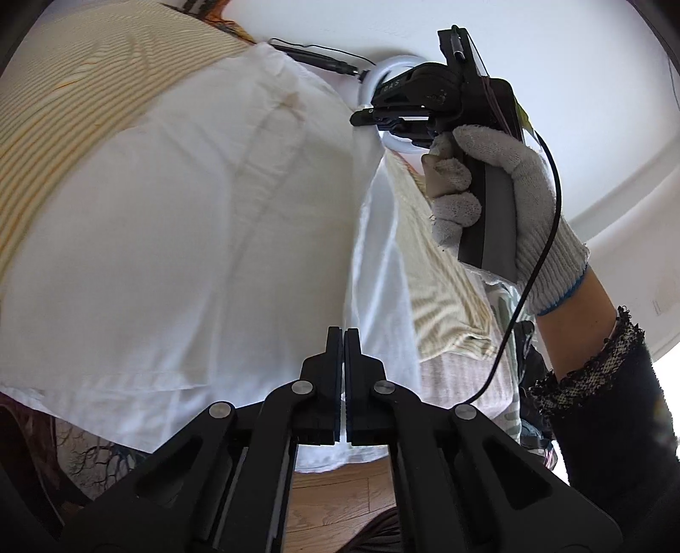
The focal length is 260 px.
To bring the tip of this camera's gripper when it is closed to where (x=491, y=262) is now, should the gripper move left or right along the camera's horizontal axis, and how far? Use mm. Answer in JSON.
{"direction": "right", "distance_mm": 93}

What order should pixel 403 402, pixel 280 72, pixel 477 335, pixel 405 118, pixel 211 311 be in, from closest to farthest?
pixel 403 402 < pixel 211 311 < pixel 405 118 < pixel 280 72 < pixel 477 335

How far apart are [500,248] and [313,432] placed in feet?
0.465

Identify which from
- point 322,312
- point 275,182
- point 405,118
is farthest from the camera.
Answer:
point 405,118

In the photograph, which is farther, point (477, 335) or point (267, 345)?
point (477, 335)

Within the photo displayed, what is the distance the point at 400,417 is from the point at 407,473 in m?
0.020

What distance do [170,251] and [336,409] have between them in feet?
0.363

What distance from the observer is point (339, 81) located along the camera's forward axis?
492mm

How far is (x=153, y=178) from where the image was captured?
121mm

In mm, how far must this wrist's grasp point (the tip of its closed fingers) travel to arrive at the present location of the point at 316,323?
32

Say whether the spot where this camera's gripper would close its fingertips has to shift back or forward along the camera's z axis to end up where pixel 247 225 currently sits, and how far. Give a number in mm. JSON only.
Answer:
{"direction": "forward", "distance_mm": 30}

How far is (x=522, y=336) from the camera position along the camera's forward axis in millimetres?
579

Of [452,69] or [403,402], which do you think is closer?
[403,402]

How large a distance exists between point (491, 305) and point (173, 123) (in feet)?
2.422

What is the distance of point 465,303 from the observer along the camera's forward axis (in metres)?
0.380

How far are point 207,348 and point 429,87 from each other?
0.677ft

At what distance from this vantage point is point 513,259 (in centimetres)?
13.5

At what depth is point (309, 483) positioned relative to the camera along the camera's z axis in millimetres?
438

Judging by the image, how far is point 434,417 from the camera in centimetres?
6.6

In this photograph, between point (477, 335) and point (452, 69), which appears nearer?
point (452, 69)

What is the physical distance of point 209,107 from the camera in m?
0.181

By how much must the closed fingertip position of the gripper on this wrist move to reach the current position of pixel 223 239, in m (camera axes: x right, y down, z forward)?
(-0.067, -0.052, 0.011)

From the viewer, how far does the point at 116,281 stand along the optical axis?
0.291 ft

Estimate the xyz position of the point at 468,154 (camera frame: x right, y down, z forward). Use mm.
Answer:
(85, -75, 144)

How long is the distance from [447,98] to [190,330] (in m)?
0.208

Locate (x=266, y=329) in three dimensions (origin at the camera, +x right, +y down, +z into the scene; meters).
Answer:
(-0.039, 0.032, 0.134)

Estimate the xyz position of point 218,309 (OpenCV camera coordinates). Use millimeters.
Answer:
(-60, 20, 120)
